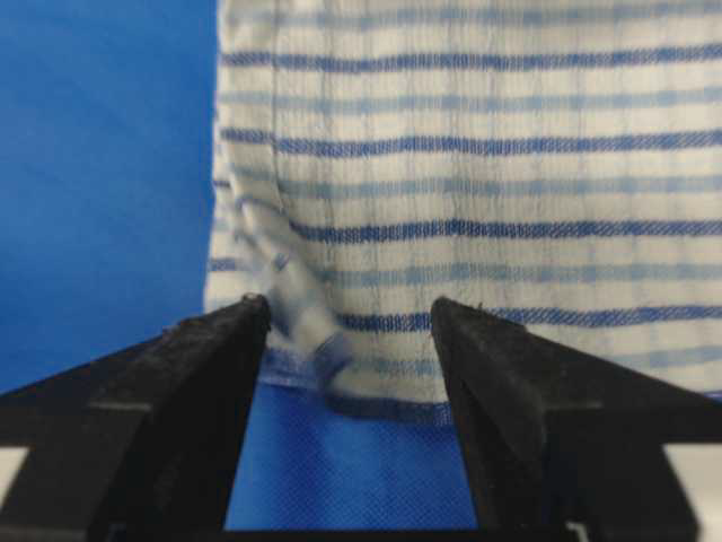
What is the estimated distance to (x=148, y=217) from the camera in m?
0.23

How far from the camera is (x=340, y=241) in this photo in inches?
8.76

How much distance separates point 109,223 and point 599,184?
0.15 meters

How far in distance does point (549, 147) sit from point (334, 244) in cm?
7.4

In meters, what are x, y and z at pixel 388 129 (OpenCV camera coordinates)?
(0.010, -0.048, 0.231)

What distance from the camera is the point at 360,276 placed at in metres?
0.22

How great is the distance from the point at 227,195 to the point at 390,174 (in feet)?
0.17

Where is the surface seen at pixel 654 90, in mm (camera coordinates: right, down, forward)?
(94, -60, 231)

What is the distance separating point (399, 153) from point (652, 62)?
8.6 cm

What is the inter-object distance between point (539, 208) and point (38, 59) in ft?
0.56

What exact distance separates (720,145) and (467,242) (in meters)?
0.09

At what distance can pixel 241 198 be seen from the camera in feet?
0.72

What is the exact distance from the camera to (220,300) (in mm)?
218

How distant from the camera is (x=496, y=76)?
0.771ft

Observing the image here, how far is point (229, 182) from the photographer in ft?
0.74

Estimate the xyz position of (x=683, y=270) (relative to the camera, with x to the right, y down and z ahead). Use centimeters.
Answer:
(9.8, -0.3, 21.9)

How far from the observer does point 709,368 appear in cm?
21.1

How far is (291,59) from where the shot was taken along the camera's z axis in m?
0.24
